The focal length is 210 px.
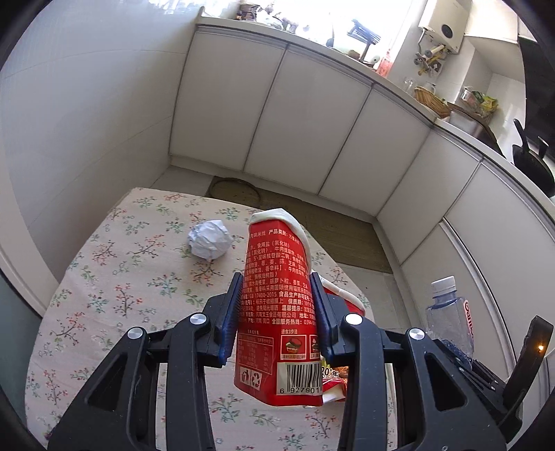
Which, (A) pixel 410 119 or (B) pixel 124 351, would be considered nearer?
(B) pixel 124 351

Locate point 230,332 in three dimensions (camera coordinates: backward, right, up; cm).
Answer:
(-7.9, -1.9, -4.3)

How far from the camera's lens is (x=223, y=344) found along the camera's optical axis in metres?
0.069

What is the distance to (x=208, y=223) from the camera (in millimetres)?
346

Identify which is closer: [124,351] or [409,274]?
[124,351]

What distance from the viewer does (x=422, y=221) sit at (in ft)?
2.679

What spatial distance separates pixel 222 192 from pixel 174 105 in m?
0.480

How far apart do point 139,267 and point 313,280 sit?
0.324 m

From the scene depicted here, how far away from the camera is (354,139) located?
2.929 ft

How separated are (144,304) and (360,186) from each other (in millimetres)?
1075

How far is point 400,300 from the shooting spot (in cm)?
85.0

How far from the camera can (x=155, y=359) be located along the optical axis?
0.062 meters

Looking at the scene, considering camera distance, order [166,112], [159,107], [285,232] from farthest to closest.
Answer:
[166,112]
[159,107]
[285,232]

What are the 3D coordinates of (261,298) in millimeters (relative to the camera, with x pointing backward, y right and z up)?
(-91, -7, -32)

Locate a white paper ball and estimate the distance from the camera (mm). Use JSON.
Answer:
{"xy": [210, 239], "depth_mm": 334}

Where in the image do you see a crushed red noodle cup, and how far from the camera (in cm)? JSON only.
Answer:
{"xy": [277, 312], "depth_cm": 8.4}

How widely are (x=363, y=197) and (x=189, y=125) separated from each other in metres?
0.966

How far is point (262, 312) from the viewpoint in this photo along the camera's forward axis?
0.285 ft

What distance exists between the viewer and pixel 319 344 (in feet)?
0.256

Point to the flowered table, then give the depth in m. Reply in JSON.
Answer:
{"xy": [121, 295], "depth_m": 0.259}
